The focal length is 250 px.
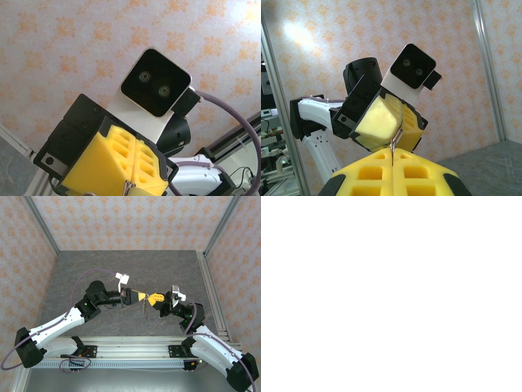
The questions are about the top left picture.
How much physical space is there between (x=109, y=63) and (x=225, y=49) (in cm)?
30.1

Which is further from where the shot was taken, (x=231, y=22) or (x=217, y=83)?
(x=217, y=83)

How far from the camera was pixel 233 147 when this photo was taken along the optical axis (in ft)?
2.296

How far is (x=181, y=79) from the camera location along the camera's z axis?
0.607ft

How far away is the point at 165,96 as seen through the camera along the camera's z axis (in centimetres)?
18.8

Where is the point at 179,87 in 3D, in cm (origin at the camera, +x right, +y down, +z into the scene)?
(3.7, -0.8, 18.6)

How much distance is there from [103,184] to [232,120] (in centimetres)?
66.4

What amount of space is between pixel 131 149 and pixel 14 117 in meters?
0.639

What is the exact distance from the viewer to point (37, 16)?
61.2 centimetres

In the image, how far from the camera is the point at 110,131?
5.76 inches

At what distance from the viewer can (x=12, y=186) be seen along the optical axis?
1.680 feet

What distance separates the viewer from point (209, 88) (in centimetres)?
67.8

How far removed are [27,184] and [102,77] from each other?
0.321 meters

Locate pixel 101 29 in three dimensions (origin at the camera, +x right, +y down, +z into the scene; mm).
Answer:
(-74, -171, 626)

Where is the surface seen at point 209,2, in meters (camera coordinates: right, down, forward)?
(0.191, -0.230, 0.614)

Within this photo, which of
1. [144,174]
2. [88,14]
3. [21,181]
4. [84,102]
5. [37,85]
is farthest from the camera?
[37,85]

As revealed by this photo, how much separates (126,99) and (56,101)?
527 millimetres

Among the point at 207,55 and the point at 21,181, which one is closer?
the point at 21,181

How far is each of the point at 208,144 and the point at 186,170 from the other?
0.341m

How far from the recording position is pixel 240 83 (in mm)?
676

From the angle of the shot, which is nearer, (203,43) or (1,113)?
(203,43)

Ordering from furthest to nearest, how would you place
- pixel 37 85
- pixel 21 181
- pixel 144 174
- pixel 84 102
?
pixel 37 85
pixel 21 181
pixel 84 102
pixel 144 174

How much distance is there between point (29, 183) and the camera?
0.558 m
